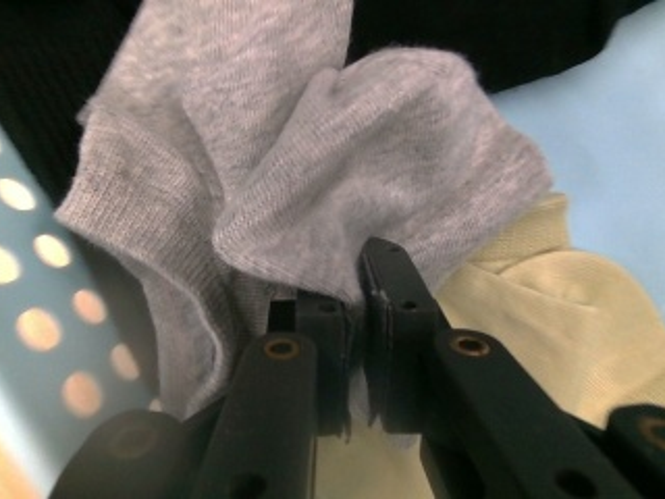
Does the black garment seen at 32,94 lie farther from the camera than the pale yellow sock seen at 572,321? no
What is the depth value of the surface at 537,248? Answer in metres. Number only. 0.141
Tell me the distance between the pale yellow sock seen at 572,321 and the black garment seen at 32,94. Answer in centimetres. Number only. 14.7
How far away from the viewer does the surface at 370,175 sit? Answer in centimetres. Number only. 10.5
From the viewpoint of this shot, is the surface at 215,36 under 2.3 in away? no
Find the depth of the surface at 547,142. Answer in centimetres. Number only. 13.9
